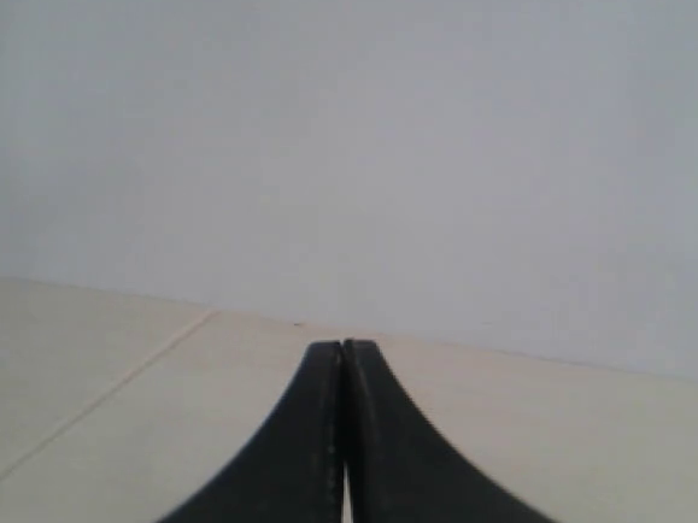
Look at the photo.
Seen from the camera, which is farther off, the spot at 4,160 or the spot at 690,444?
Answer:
The spot at 4,160 is farther.
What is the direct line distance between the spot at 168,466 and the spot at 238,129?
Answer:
Around 13.2 inches.
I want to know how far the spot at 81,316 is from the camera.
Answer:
27.3 inches, roughly.
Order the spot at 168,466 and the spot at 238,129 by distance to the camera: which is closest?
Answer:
The spot at 168,466 is closest.
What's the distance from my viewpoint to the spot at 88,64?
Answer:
Roughly 24.9 inches.
